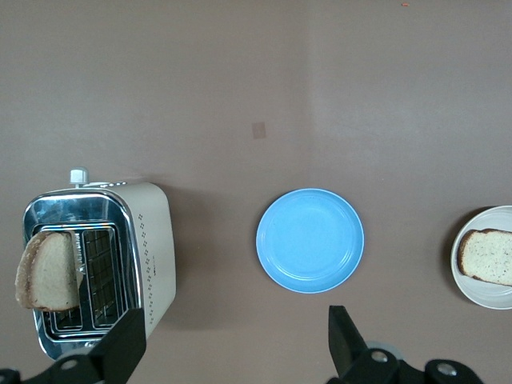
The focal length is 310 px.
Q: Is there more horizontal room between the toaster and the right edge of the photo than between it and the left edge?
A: yes
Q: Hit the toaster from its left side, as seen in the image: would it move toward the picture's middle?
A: yes
